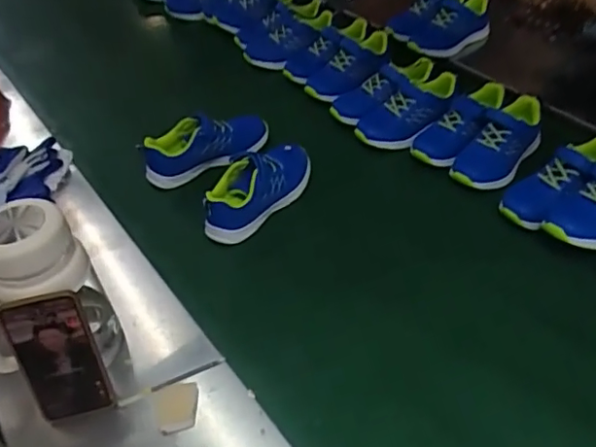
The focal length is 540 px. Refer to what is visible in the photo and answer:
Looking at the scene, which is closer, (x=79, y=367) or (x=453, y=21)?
(x=79, y=367)

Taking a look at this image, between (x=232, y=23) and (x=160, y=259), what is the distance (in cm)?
64.2

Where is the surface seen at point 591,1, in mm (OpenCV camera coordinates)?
(645, -488, 1166)

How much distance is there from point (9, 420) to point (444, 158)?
28.73 inches

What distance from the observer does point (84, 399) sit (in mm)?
616

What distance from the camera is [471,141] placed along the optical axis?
907 millimetres

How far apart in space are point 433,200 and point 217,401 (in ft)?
1.514

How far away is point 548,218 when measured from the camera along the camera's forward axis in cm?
76.7

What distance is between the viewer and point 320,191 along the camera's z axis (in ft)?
2.999

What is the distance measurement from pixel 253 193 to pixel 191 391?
0.325 metres

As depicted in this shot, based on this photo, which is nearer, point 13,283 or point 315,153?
point 13,283

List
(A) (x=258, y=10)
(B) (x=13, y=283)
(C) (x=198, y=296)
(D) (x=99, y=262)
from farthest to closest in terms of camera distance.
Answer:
(A) (x=258, y=10), (C) (x=198, y=296), (D) (x=99, y=262), (B) (x=13, y=283)

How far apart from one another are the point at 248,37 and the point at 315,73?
0.234 metres

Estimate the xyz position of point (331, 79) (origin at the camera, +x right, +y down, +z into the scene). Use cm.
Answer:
(6.8, -29.4, 110.8)

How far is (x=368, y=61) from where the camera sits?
1.098m

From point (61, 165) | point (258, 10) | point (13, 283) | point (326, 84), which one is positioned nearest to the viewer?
point (13, 283)

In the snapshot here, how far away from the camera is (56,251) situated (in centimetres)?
57.5

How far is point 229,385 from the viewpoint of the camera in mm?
645

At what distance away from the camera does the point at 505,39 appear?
1.352 meters

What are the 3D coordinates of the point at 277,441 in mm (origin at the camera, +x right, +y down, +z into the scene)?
(-22, 236, 590)

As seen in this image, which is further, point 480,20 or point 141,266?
point 480,20

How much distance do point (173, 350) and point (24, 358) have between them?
186 millimetres

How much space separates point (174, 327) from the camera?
0.739 m
